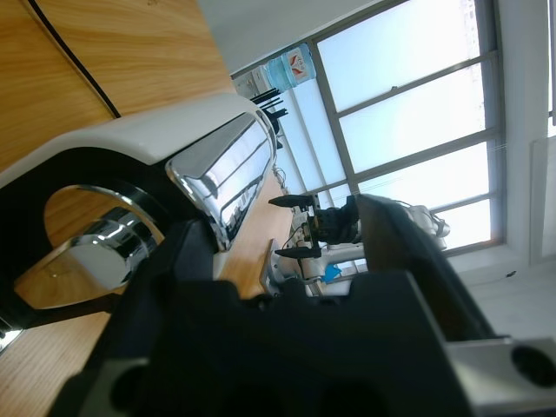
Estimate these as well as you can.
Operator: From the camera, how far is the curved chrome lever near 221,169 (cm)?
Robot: Close to 14.2 cm.
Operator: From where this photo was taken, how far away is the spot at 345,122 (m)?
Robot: The spot at 345,122 sits about 2.344 m away.
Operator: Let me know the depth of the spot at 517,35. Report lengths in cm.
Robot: Somewhere near 175.8 cm.
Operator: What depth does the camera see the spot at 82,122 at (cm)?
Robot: 31.0 cm, roughly.
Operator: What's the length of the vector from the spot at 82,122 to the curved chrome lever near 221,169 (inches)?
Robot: About 11.2 in.
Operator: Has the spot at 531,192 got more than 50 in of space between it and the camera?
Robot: yes
